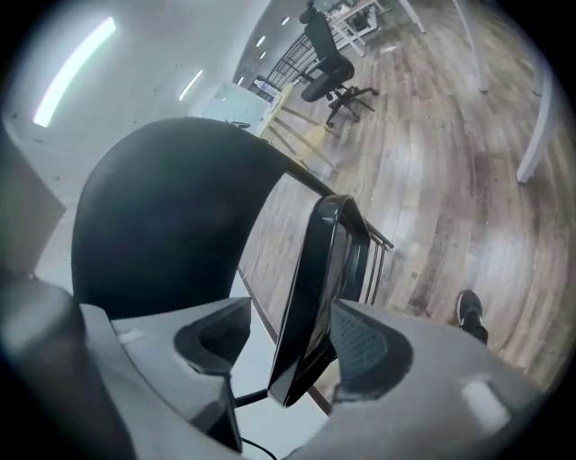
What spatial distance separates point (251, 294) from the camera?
166.7 cm

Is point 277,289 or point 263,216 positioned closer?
point 277,289

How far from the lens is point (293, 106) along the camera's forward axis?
2.627m

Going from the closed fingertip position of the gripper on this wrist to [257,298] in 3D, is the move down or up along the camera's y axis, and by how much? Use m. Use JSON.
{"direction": "down", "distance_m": 0.810}

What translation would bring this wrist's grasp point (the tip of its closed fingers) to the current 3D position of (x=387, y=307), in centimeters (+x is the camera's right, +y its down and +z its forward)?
(52.5, 35.9, 46.8)

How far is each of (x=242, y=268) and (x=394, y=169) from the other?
7.833 ft

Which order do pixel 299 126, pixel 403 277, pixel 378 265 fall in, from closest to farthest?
pixel 403 277 → pixel 378 265 → pixel 299 126

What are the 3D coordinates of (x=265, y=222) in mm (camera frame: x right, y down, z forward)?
(-376, -125, 1997)

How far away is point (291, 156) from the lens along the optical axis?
1.922m

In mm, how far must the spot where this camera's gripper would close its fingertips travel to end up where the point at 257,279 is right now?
1759

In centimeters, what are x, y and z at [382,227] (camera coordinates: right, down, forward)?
(54.4, -1.8, 71.6)

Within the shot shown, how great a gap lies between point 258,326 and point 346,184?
1.521m

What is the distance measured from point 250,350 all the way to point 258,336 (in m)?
0.179

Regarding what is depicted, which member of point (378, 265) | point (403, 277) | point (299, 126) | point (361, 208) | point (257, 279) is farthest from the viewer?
point (299, 126)

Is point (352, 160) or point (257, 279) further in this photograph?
point (257, 279)

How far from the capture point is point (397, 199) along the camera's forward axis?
2.197 ft

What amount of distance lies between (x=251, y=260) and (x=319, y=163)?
64.70 inches

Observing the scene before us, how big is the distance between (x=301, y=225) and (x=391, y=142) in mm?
1035

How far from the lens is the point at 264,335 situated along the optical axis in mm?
1059

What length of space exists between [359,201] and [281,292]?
1076 millimetres

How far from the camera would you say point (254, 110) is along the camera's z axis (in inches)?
152.12

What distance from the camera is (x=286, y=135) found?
92.84 inches

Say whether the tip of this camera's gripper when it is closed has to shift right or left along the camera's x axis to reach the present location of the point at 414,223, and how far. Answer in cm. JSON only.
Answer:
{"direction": "right", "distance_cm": 66.6}

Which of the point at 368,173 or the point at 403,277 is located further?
the point at 368,173

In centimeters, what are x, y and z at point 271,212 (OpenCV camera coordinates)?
(-27.2, -26.3, 192.3)

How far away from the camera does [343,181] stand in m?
1.029

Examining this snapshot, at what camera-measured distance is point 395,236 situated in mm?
643
